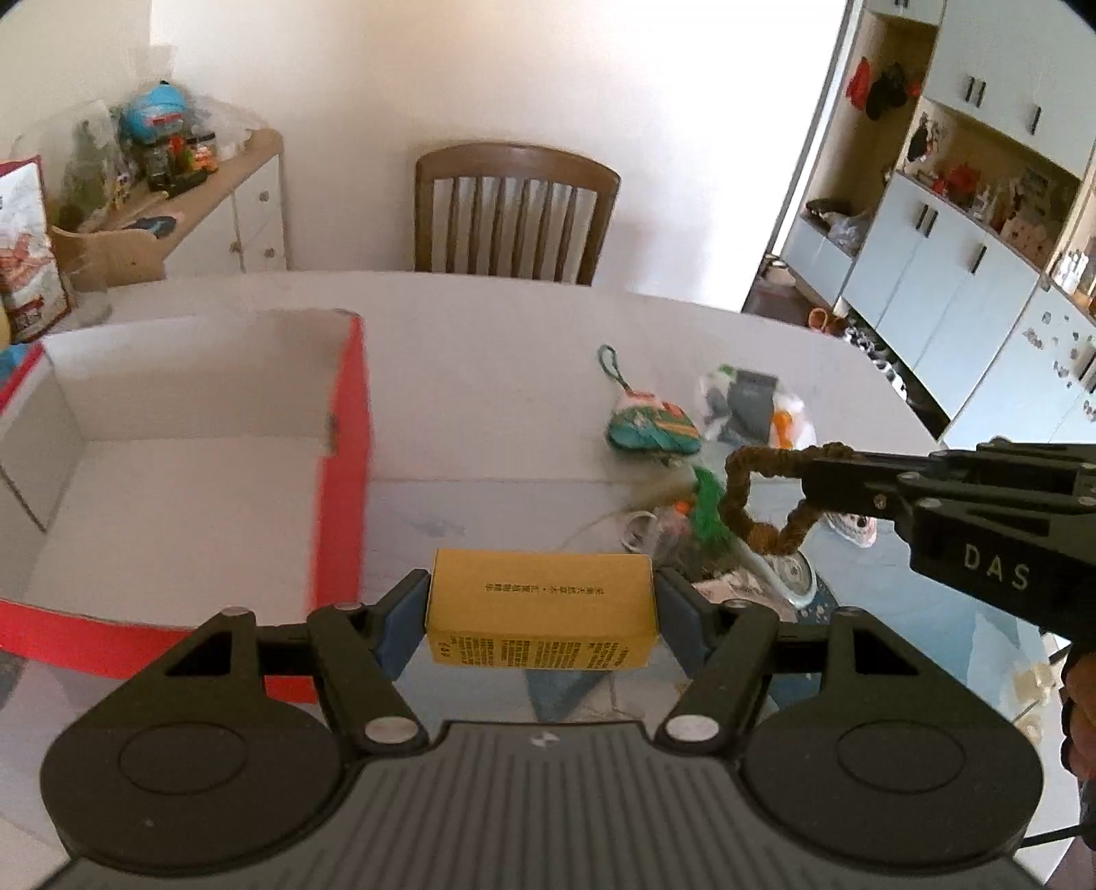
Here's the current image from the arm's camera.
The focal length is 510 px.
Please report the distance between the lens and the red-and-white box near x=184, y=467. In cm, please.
31.2 cm or so.
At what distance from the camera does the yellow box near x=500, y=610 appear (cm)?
About 13.7 cm.
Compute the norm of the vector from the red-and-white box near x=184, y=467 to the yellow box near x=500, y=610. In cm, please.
Around 31.0 cm, point to point.
